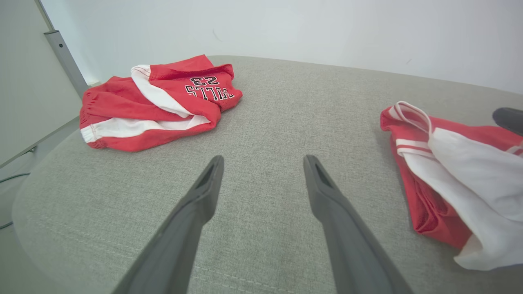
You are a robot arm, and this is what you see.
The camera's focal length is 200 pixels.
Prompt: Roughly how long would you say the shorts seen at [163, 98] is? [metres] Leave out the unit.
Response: 0.198

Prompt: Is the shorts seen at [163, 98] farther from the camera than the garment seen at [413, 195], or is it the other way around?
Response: shorts

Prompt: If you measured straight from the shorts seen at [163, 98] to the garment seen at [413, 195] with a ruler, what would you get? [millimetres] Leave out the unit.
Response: 280

